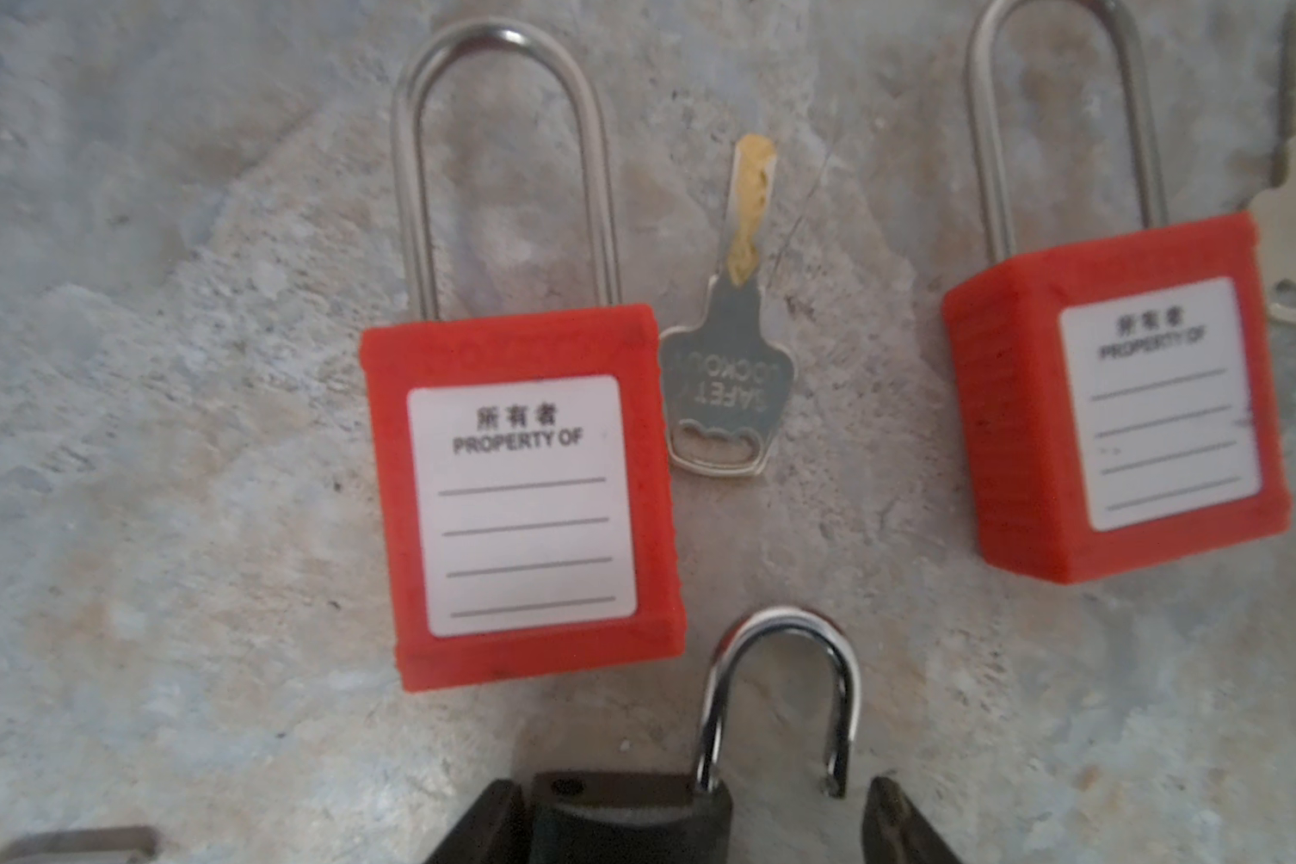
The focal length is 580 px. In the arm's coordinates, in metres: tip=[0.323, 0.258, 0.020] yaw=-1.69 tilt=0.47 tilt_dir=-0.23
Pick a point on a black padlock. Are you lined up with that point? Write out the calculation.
Black padlock: pixel (626, 857)
Where the gripper would land: (673, 814)
Error right in the picture ≈ -0.007 m
Error up in the picture ≈ 0.001 m
Picture right, in the arm's axes = (cos(yaw), sin(yaw)) = (cos(-1.69), sin(-1.69)) = (-0.119, -0.993)
Picture up, in the arm's axes = (-sin(yaw), cos(yaw)) = (0.993, -0.119)
Move = error right × picture right + error up × picture up = -0.007 × (-0.119, -0.993) + 0.001 × (0.993, -0.119) = (0.002, 0.007) m
New position = tip + move = (0.323, 0.258) + (0.002, 0.007) = (0.325, 0.265) m
Length of the move = √(0.002² + 0.007²) = 0.007 m
Lined up (within 0.02 m)? 0.007 < 0.02, so yes
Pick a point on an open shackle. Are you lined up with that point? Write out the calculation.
Open shackle: pixel (786, 616)
Where the gripper would land: (673, 814)
Error right in the picture ≈ 0.020 m
Error up in the picture ≈ 0.029 m
Picture right, in the arm's axes = (cos(yaw), sin(yaw)) = (cos(-1.69), sin(-1.69)) = (-0.119, -0.993)
Picture up, in the arm's axes = (-sin(yaw), cos(yaw)) = (0.993, -0.119)
Move = error right × picture right + error up × picture up = 0.020 × (-0.119, -0.993) + 0.029 × (0.993, -0.119) = (0.026, -0.023) m
New position = tip + move = (0.323, 0.258) + (0.026, -0.023) = (0.349, 0.235) m
Length of the move = √(0.026² + (-0.023)²) = 0.035 m
Lined up (within 0.02 m)? 0.035 ≥ 0.02, so no
